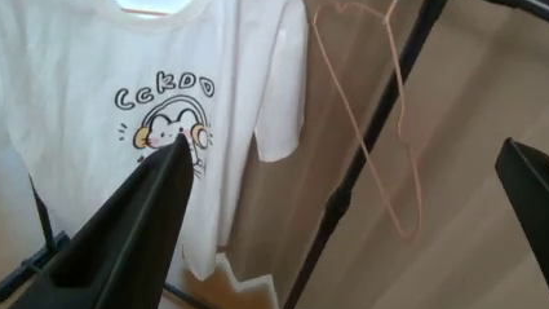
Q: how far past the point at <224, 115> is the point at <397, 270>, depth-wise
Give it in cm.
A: approximately 23.1 cm
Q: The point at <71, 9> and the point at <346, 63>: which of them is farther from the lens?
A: the point at <346, 63>
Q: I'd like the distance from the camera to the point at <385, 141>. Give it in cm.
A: approximately 79.2 cm
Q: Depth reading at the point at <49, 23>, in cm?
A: approximately 57.5 cm
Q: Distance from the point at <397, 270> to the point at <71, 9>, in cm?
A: approximately 81.6 cm
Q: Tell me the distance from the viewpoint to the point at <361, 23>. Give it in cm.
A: approximately 68.8 cm
